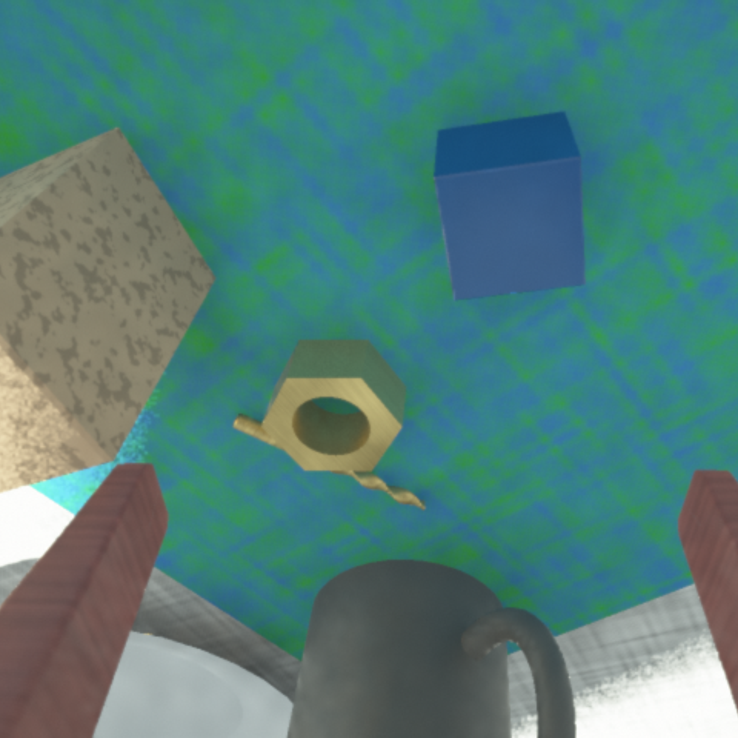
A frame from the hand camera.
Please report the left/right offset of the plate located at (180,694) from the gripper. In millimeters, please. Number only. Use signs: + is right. -104
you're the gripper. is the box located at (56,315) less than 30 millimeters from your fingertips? no
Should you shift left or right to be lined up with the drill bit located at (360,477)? left
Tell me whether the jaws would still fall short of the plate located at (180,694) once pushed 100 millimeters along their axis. no
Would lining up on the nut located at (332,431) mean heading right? no
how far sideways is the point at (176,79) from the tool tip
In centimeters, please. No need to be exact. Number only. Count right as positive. -5
